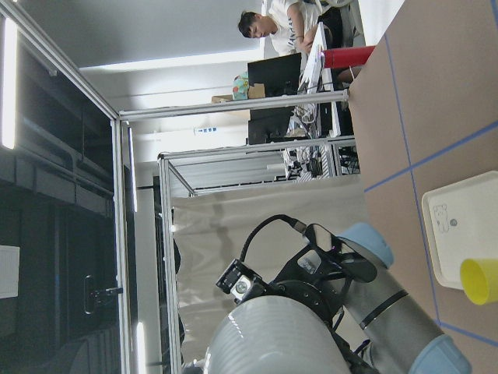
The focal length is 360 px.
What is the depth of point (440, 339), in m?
0.38
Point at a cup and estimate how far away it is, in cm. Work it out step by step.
Location: (478, 272)
Opposite edges: (478, 259), (478, 305)
Apparent size = 305 − 259 = 46 px
True size ≈ 7.7 cm
Depth = focal length × true size ÷ apparent size = 360 × 7.7 ÷ 46 = 60.3 cm
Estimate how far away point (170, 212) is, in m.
1.95
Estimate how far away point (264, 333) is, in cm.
25.0
